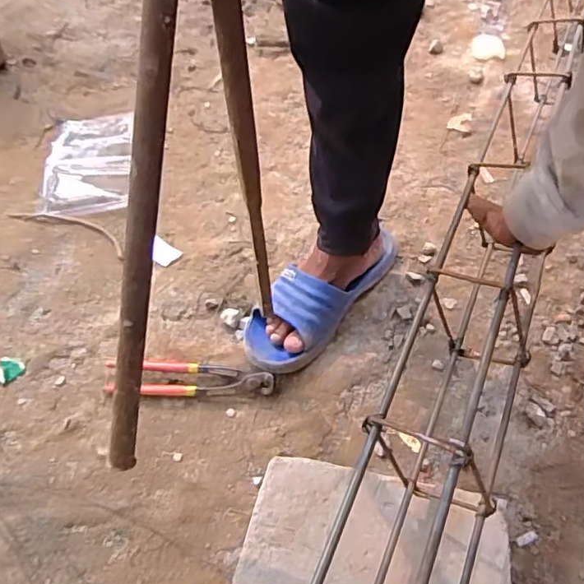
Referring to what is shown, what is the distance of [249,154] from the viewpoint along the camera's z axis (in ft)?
1.690

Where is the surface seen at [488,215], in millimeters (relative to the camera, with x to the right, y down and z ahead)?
(209, -78, 551)

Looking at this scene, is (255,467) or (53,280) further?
(53,280)

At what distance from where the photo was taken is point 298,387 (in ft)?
2.325

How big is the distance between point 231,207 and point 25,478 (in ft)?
1.599

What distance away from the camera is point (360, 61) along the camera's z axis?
0.582 metres

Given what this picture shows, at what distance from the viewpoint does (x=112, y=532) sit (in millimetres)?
643

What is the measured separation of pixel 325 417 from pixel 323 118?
1.173 ft

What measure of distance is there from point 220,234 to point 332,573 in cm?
55.4

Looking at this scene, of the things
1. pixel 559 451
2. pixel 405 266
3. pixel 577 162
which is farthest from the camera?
pixel 405 266

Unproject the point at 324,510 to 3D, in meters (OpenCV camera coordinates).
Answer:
(0.036, 0.225, 0.539)

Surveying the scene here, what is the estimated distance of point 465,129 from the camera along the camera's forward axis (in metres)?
0.982

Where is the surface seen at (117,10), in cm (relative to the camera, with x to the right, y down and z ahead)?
(-35.5, -59.3, 129.4)

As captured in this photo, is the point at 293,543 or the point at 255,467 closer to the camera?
the point at 293,543

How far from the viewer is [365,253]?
76.5 cm

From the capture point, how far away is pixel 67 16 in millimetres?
1298

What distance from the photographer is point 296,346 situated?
2.336 feet

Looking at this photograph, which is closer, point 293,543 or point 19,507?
point 293,543

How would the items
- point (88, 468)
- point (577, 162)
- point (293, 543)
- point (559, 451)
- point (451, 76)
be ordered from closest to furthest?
point (577, 162), point (293, 543), point (559, 451), point (88, 468), point (451, 76)

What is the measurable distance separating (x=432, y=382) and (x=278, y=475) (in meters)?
0.248

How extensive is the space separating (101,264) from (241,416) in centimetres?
35.5

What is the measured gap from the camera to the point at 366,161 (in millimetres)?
644

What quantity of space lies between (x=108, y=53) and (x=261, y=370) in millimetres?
826
